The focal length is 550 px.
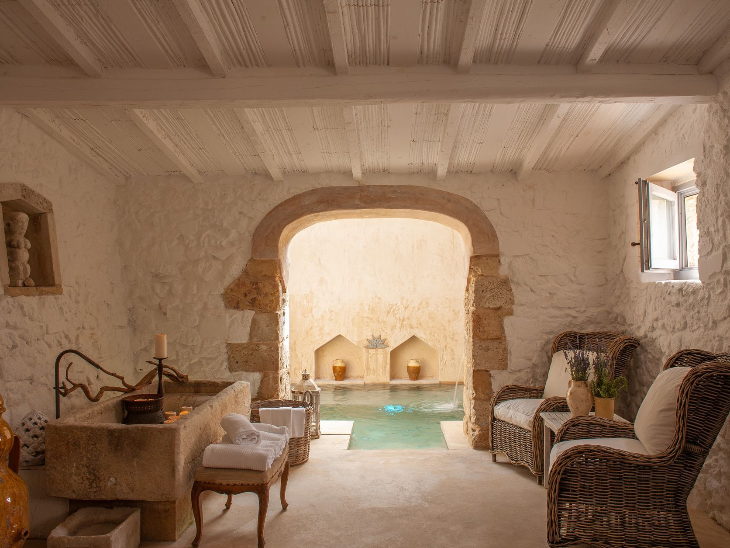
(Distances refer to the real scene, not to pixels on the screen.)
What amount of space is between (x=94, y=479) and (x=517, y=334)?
313 centimetres

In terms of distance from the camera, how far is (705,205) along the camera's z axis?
2.96 meters

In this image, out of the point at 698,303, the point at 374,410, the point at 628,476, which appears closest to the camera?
the point at 628,476

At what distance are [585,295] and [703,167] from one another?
5.40 ft

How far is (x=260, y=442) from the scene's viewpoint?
281cm

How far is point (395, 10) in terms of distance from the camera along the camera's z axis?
7.74 ft

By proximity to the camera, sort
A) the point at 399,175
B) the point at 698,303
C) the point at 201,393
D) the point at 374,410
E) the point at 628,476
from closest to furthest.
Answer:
the point at 628,476
the point at 698,303
the point at 201,393
the point at 399,175
the point at 374,410

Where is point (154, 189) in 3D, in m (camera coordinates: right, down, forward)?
(-1.73, -0.69, 4.57)

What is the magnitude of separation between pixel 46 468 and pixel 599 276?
3971 mm

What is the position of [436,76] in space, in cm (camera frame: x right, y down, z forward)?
(36, -98, 273)

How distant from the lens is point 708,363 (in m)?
2.36

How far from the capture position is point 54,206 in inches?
142

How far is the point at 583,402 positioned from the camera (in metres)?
3.05

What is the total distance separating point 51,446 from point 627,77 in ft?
10.9

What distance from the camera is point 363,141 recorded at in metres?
3.83

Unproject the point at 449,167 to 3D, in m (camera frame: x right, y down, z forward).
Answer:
(0.67, -0.85, 4.39)

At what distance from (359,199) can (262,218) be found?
0.81 metres

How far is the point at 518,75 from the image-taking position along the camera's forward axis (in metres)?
2.75

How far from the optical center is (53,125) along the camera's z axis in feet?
11.2

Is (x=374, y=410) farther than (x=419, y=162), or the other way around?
(x=374, y=410)

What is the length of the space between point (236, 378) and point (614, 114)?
3.41 metres

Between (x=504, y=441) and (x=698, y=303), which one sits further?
(x=504, y=441)

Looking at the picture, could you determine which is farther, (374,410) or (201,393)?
(374,410)
